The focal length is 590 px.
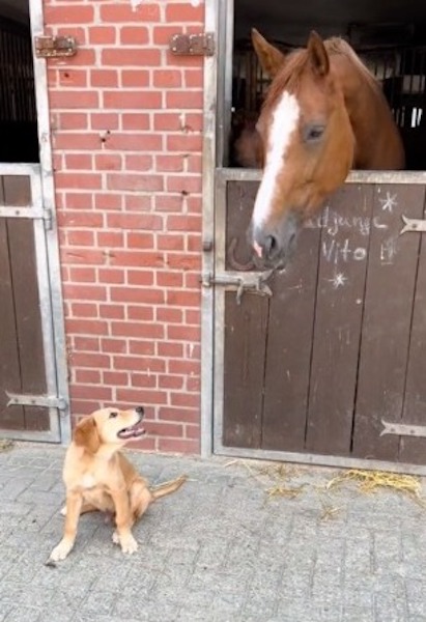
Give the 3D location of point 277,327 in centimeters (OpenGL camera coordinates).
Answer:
(35, -9, -325)

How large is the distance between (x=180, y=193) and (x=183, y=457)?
5.15ft

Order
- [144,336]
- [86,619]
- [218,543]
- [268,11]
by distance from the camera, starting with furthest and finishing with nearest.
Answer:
[268,11] > [144,336] > [218,543] > [86,619]

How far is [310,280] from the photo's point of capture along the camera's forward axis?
314 cm

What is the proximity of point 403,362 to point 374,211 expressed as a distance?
0.83 meters

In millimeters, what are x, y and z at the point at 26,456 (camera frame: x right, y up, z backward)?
(-1128, -881, -3582)

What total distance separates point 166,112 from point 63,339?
142 centimetres

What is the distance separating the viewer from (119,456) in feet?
9.00

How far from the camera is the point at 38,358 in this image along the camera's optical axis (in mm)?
3531

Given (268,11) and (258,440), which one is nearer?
(258,440)

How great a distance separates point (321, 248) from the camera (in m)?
3.07

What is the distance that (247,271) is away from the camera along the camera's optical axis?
3174mm

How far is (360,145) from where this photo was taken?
2.98m

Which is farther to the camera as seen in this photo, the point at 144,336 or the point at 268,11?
the point at 268,11

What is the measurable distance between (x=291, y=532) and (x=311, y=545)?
0.43ft

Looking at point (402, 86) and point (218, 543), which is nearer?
point (218, 543)

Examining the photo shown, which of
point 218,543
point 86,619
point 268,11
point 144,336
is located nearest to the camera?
point 86,619

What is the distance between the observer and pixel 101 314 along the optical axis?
11.2ft

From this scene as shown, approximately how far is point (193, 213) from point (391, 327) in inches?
47.6

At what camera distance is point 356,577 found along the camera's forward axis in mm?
2584

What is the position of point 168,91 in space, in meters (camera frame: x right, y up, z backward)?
(-0.22, 1.10, -2.97)

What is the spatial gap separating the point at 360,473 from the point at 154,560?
131 cm

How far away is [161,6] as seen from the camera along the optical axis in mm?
2889
